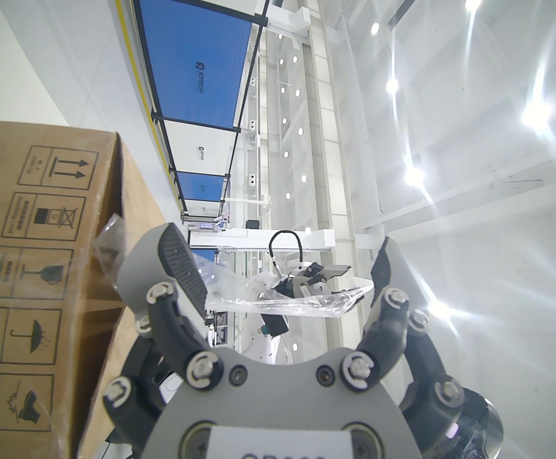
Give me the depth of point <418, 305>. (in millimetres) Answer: I'd say 83 mm.
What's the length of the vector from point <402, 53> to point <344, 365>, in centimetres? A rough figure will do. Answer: The distance is about 658 cm.
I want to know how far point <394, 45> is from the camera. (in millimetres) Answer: It's 4615 mm away.
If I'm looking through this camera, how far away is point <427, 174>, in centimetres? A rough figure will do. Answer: 415 cm or so.
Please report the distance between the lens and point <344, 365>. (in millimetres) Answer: 58 mm or so.
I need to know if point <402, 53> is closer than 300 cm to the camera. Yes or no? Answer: No
